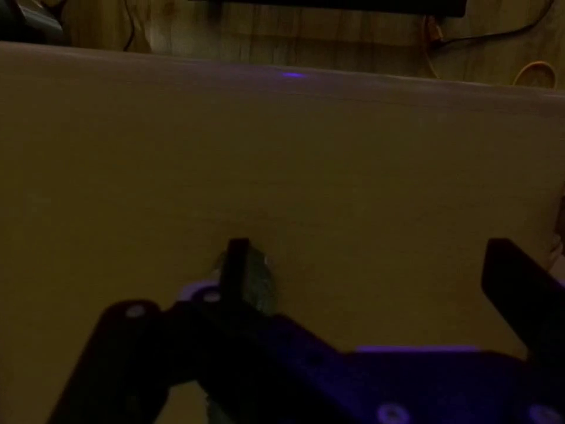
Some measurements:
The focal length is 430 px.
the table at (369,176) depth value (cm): 40.3
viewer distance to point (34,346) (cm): 43.3
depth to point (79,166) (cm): 40.0
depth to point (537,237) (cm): 41.6
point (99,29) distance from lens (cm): 110.9
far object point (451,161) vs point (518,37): point (518,37)
